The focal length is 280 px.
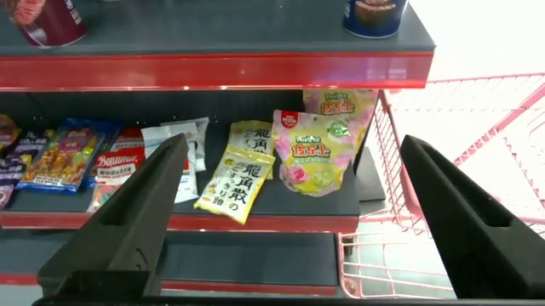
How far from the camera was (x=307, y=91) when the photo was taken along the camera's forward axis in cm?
67.1

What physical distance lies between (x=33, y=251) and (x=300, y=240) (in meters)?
0.971

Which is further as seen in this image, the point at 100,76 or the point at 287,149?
the point at 287,149

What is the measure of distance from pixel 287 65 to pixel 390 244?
0.988m

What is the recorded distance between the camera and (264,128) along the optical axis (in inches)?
30.76

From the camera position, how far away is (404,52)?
29.8 cm

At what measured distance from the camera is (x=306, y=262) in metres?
0.955

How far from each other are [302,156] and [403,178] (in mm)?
215

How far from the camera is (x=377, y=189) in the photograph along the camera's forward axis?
3.720 feet

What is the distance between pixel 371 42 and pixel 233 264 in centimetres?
85.8

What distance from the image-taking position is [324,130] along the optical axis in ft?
1.845

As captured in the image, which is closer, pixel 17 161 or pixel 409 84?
pixel 409 84

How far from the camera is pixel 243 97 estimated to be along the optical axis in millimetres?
759

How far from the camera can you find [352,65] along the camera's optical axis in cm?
30.6

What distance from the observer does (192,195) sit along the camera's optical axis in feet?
2.193

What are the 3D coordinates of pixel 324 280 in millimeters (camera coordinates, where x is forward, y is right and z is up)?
(916, 175, -412)

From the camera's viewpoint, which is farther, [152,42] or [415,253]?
[415,253]

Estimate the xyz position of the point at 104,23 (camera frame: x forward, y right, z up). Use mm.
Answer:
(363, -216, 171)

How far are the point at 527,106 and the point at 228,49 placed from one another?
2.368ft

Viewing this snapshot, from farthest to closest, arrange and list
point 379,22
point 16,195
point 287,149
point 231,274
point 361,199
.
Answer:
point 361,199 → point 231,274 → point 16,195 → point 287,149 → point 379,22

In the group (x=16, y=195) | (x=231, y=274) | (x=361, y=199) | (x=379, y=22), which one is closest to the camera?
(x=379, y=22)

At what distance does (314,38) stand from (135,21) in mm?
233

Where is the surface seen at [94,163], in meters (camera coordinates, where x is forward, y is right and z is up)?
(0.741, -0.465, -0.023)
